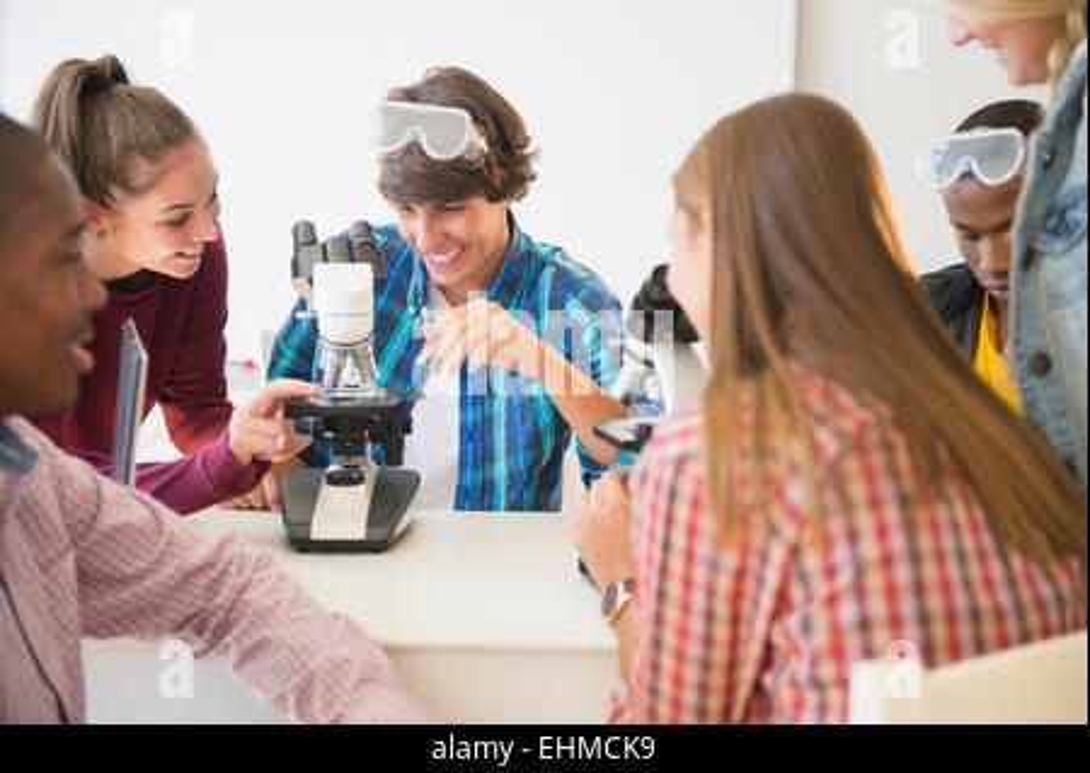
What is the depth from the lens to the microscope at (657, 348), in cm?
142.3
